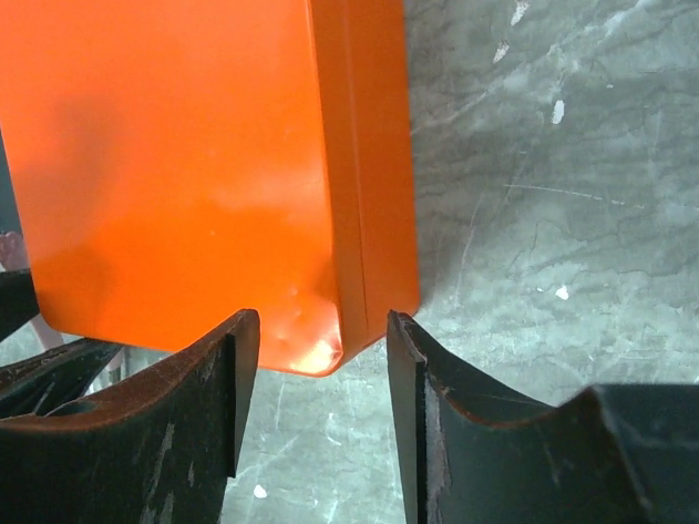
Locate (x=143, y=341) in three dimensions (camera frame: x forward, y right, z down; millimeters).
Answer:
(217, -94, 36)

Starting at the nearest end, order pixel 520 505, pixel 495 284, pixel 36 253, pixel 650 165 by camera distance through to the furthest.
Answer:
pixel 520 505, pixel 650 165, pixel 495 284, pixel 36 253

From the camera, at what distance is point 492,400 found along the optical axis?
0.078m

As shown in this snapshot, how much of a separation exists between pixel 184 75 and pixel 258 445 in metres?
0.211

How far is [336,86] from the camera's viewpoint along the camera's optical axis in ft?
0.497

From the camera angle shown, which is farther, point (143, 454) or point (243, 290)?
point (243, 290)

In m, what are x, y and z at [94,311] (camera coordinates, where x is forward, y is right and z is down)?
(0.233, -0.125, 0.024)

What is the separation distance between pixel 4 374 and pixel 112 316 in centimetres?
5.6

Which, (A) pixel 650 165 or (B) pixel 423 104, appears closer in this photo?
(A) pixel 650 165

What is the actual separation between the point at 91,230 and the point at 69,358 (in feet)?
0.231

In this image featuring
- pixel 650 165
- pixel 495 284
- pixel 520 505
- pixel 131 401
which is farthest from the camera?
pixel 495 284

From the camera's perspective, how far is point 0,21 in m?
0.224

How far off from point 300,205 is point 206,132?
4.8 centimetres

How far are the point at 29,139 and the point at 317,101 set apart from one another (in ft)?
0.568

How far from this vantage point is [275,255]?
6.57 inches

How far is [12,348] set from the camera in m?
0.432

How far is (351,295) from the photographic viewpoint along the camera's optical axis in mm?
163

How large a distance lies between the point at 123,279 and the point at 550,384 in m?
0.189

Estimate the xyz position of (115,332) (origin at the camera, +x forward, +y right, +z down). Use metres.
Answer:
(0.227, -0.112, 0.034)

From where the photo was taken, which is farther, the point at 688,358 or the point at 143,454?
the point at 688,358

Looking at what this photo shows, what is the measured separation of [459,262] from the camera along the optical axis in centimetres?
20.5

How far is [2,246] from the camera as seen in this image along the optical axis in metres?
0.314

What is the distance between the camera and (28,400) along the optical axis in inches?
9.11
